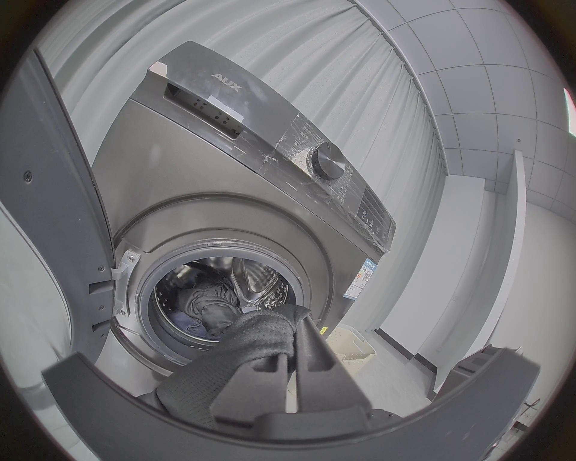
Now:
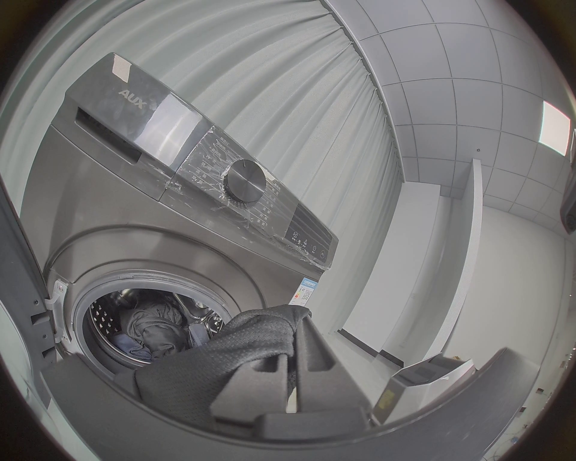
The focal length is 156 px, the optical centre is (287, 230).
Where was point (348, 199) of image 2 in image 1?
[393, 192]
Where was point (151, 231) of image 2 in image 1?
[245, 201]
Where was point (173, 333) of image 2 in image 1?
[231, 312]
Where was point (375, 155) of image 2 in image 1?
[418, 146]
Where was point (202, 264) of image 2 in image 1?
[285, 236]
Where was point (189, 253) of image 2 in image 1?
[276, 225]
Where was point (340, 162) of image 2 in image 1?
[385, 154]
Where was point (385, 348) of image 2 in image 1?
[421, 352]
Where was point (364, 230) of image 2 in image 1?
[408, 226]
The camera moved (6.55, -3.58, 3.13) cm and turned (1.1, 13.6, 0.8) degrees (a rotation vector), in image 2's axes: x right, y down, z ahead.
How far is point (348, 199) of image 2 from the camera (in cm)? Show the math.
In image 1: (393, 192)
Lens distortion: too large to triangulate
Depth by eye: about 128.3 cm
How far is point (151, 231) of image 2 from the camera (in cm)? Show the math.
In image 1: (245, 201)
Lens distortion: too large to triangulate
Depth by eye: about 15.8 cm
